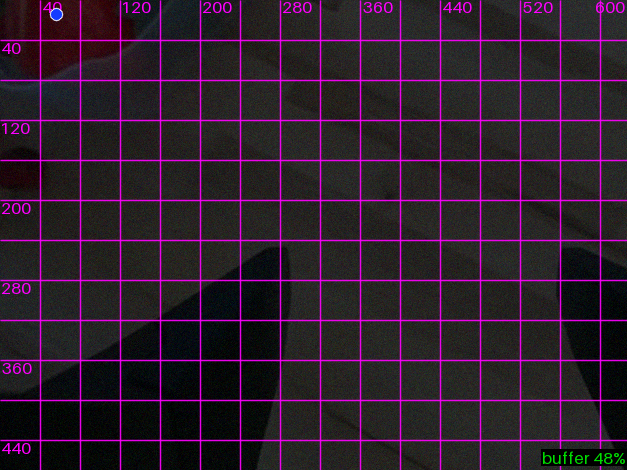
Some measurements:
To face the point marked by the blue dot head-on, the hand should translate 15.9 cm left and 3.5 cm up.
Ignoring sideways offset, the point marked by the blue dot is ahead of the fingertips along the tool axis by 16.5 cm.
